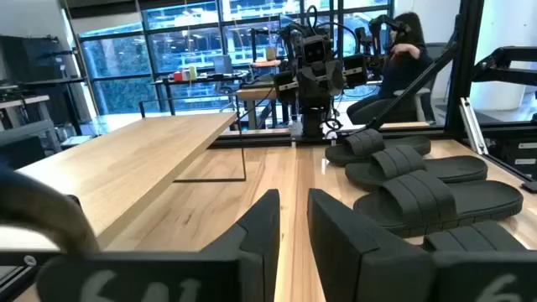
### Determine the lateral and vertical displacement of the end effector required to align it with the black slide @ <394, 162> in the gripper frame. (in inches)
right by 8.1, down by 4.7

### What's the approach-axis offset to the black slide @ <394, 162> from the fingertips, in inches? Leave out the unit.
13.5

